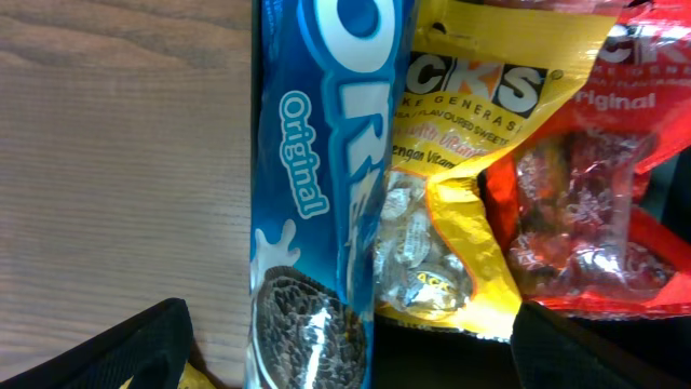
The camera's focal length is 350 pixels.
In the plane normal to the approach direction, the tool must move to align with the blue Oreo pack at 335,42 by 0.2 cm left and 6.8 cm up.
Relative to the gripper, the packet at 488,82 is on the right.
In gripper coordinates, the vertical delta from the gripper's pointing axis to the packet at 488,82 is 5.3 cm up.
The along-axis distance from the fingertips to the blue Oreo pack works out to 2.7 cm.
